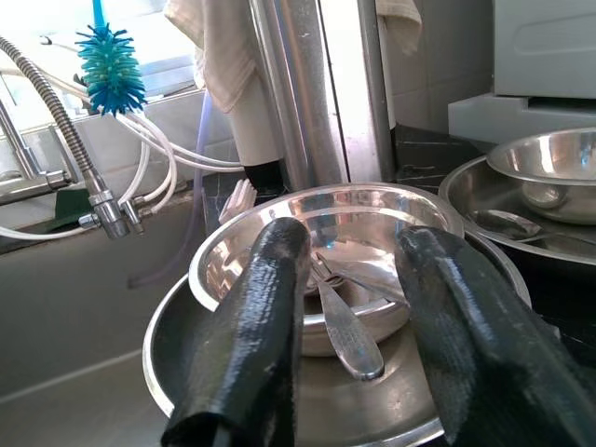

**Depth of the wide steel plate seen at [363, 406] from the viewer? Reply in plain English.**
The distance from the camera to the wide steel plate seen at [363, 406] is 144 mm.

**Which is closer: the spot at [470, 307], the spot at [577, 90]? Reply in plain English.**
Weighing the spot at [470, 307] against the spot at [577, 90] for camera distance, the nearer is the spot at [470, 307].

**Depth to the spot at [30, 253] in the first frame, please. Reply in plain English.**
By my estimate, the spot at [30, 253] in the first frame is 493 mm from the camera.

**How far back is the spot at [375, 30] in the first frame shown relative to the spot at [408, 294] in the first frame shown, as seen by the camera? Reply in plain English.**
The extra depth of the spot at [375, 30] in the first frame shown over the spot at [408, 294] in the first frame shown is 233 mm.

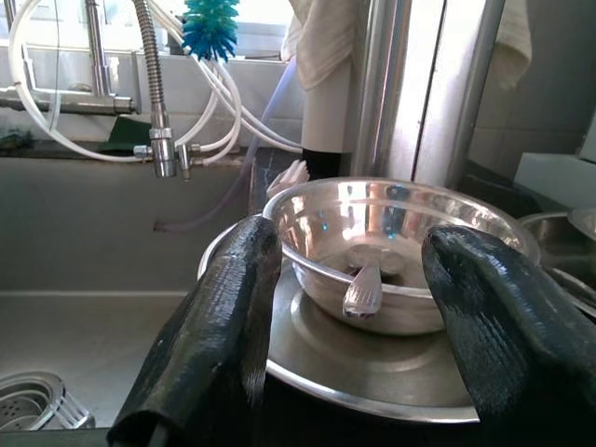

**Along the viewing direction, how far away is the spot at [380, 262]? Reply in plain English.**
The spot at [380, 262] appears at a camera distance of 218 mm.

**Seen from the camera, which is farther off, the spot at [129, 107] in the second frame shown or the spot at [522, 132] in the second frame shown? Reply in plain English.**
Between the spot at [129, 107] in the second frame shown and the spot at [522, 132] in the second frame shown, the object deeper in the scene is the spot at [522, 132] in the second frame shown.

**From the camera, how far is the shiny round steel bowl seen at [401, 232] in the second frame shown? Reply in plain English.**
The shiny round steel bowl seen at [401, 232] in the second frame shown lies at roughly 235 mm from the camera.

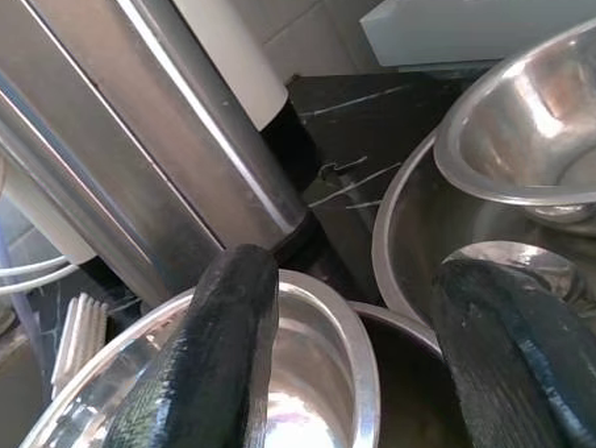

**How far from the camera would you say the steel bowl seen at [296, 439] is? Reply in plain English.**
From the lens, the steel bowl seen at [296, 439] is about 166 mm away.

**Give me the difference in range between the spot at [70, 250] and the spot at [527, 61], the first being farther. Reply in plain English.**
Depth-wise, the spot at [70, 250] exceeds the spot at [527, 61] by 154 mm.

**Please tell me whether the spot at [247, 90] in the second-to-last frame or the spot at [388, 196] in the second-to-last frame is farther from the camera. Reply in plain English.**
Comparing how far the spot at [247, 90] in the second-to-last frame and the spot at [388, 196] in the second-to-last frame are from the camera, the farther is the spot at [247, 90] in the second-to-last frame.

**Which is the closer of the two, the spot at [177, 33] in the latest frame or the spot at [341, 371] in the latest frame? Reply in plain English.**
Depth-wise, of the spot at [177, 33] in the latest frame and the spot at [341, 371] in the latest frame, the nearer is the spot at [341, 371] in the latest frame.

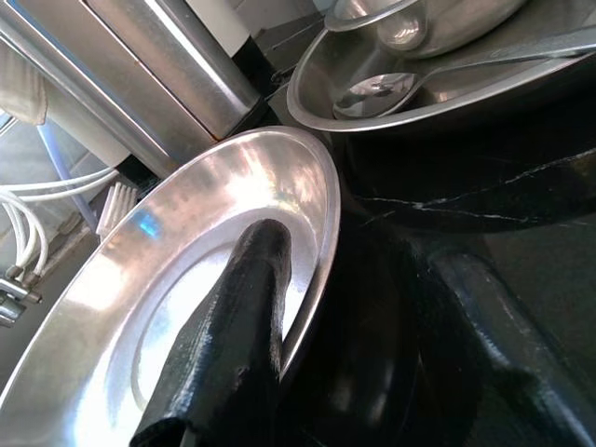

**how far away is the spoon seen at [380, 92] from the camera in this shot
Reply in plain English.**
Along the camera's viewing axis, the spoon seen at [380, 92] is 184 mm out.

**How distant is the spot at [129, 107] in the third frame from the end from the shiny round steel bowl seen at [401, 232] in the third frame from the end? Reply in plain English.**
The spot at [129, 107] in the third frame from the end lies at a distance from the shiny round steel bowl seen at [401, 232] in the third frame from the end of about 424 mm.

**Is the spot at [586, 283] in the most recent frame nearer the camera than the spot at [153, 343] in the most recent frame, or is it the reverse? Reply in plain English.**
Between the spot at [586, 283] in the most recent frame and the spot at [153, 343] in the most recent frame, the one more in the foreground is the spot at [586, 283] in the most recent frame.

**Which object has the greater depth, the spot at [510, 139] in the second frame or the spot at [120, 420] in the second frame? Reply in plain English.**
Between the spot at [510, 139] in the second frame and the spot at [120, 420] in the second frame, the greater distance from the camera belongs to the spot at [510, 139] in the second frame.

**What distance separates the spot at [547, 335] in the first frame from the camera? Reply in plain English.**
Seen from the camera, the spot at [547, 335] in the first frame lies at a depth of 61 mm.

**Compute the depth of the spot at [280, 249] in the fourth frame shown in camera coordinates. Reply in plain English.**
The z-distance from the camera to the spot at [280, 249] in the fourth frame shown is 93 mm.

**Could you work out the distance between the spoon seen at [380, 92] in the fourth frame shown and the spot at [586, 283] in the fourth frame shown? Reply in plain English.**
The 3D distance between the spoon seen at [380, 92] in the fourth frame shown and the spot at [586, 283] in the fourth frame shown comes to 126 mm.

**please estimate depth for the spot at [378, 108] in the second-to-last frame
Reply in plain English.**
The spot at [378, 108] in the second-to-last frame appears at a camera distance of 387 mm.

